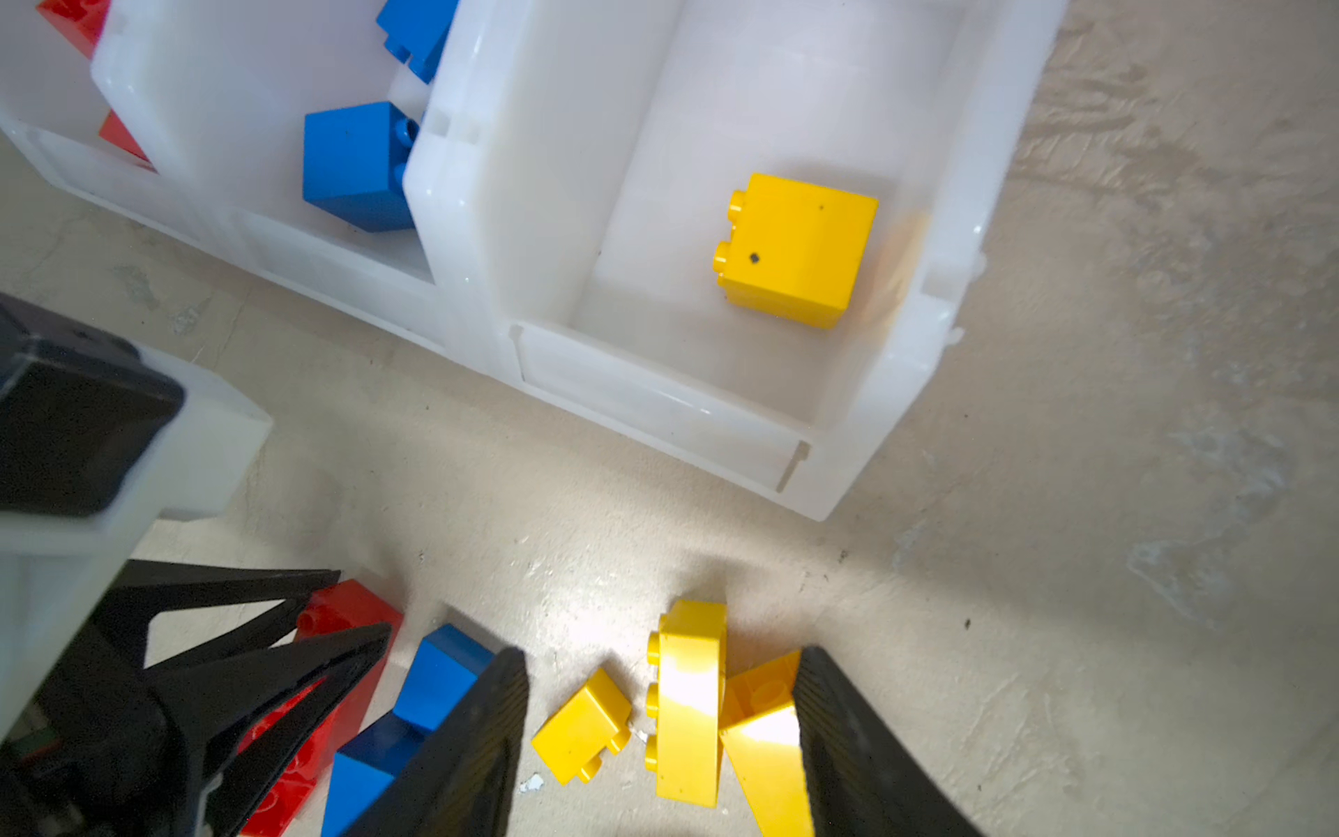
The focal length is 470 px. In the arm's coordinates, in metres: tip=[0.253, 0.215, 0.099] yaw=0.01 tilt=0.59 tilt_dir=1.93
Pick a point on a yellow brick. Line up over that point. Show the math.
Yellow brick: at (685, 649)
Spot straight below the gripper: (708, 573)
Offset right in the picture ≈ -0.004 m
Offset up in the picture ≈ -0.014 m
Picture right, in the arm's axes = (cos(yaw), sin(yaw)) = (cos(0.01), sin(0.01)) = (1.000, 0.010)
Picture up, in the arm's axes = (-sin(yaw), cos(yaw)) = (-0.010, 1.000)
Move = offset right * picture right + offset up * picture up = -0.004 * (1.000, 0.010) + (-0.014) * (-0.010, 1.000) = (-0.004, -0.014) m
Target = tip + move = (0.253, 0.215) + (-0.004, -0.014) = (0.249, 0.201) m
Length of the move = sqrt((-0.004)^2 + (-0.014)^2) = 0.015 m
Lined up before the move (within 0.02 m)? 0.015 < 0.02, so yes
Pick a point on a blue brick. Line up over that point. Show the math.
Blue brick: at (453, 658)
Spot straight below the gripper: (708, 573)
Offset right in the picture ≈ -0.098 m
Offset up in the picture ≈ -0.031 m
Picture right, in the arm's axes = (cos(yaw), sin(yaw)) = (cos(0.01), sin(0.01)) = (1.000, 0.010)
Picture up, in the arm's axes = (-sin(yaw), cos(yaw)) = (-0.010, 1.000)
Move = offset right * picture right + offset up * picture up = -0.098 * (1.000, 0.010) + (-0.031) * (-0.010, 1.000) = (-0.098, -0.032) m
Target = tip + move = (0.253, 0.215) + (-0.098, -0.032) = (0.155, 0.183) m
Length of the move = sqrt((-0.098)^2 + (-0.032)^2) = 0.103 m
Lined up before the move (within 0.02 m)? 0.103 >= 0.02, so no
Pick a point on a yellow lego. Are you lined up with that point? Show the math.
Yellow lego: at (788, 259)
Spot straight below the gripper: (708, 573)
Offset right in the picture ≈ 0.030 m
Offset up in the picture ≈ 0.097 m
Picture right, in the arm's axes = (cos(yaw), sin(yaw)) = (cos(0.01), sin(0.01)) = (1.000, 0.010)
Picture up, in the arm's axes = (-sin(yaw), cos(yaw)) = (-0.010, 1.000)
Move = offset right * picture right + offset up * picture up = 0.030 * (1.000, 0.010) + 0.097 * (-0.010, 1.000) = (0.029, 0.097) m
Target = tip + move = (0.253, 0.215) + (0.029, 0.097) = (0.282, 0.312) m
Length of the move = sqrt(0.029^2 + 0.097^2) = 0.101 m
Lined up (within 0.02 m)? 0.101 >= 0.02, so no
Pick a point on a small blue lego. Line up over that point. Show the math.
Small blue lego: at (356, 141)
Spot straight below the gripper: (708, 573)
Offset right in the picture ≈ -0.124 m
Offset up in the picture ≈ 0.152 m
Picture right, in the arm's axes = (cos(yaw), sin(yaw)) = (cos(0.01), sin(0.01)) = (1.000, 0.010)
Picture up, in the arm's axes = (-sin(yaw), cos(yaw)) = (-0.010, 1.000)
Move = offset right * picture right + offset up * picture up = -0.124 * (1.000, 0.010) + 0.152 * (-0.010, 1.000) = (-0.126, 0.151) m
Target = tip + move = (0.253, 0.215) + (-0.126, 0.151) = (0.127, 0.366) m
Length of the move = sqrt((-0.126)^2 + 0.151^2) = 0.197 m
Lined up before the move (within 0.02 m)? 0.197 >= 0.02, so no
